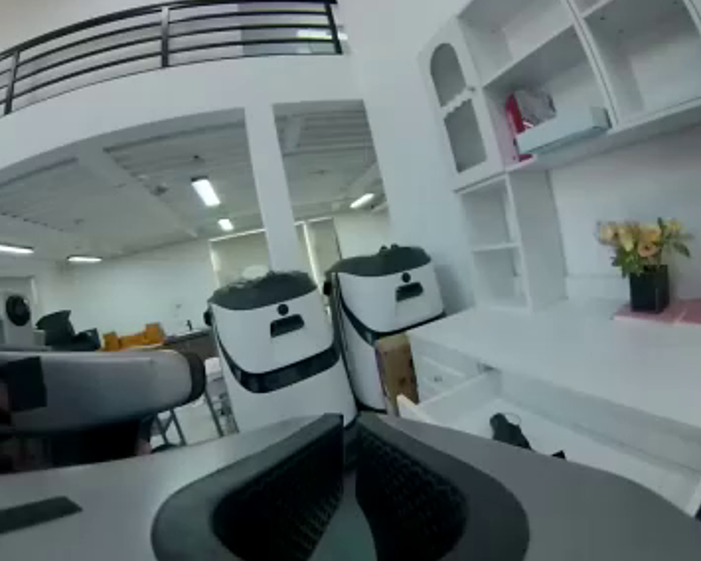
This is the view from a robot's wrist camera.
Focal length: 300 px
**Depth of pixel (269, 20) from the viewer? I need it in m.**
2.17

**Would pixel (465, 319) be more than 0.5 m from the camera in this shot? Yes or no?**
Yes.

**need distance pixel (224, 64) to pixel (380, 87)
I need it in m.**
1.23

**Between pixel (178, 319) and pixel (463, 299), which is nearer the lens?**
pixel (463, 299)

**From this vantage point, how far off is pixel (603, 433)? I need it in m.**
0.46

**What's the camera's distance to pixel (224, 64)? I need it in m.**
1.90

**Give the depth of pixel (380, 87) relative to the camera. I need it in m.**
1.95

